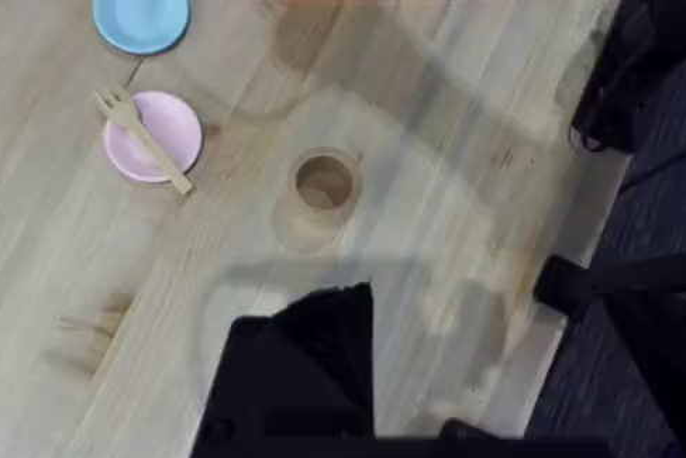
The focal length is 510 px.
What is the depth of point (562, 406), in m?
1.19
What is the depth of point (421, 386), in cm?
45.3
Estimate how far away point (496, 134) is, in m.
0.49
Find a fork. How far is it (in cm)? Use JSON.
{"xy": [113, 97], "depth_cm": 44.3}
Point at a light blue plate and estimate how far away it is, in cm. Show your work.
Position in the image: (141, 26)
Edges: (97, 27), (186, 27)
Size in pixels = 186 - 97 = 89 px
True size ≈ 7.4 cm
Distance from the camera = focal length * true size / size in pixels = 510 * 7.4 / 89 = 42.4 cm
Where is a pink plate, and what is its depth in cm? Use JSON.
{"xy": [169, 119], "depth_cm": 44.3}
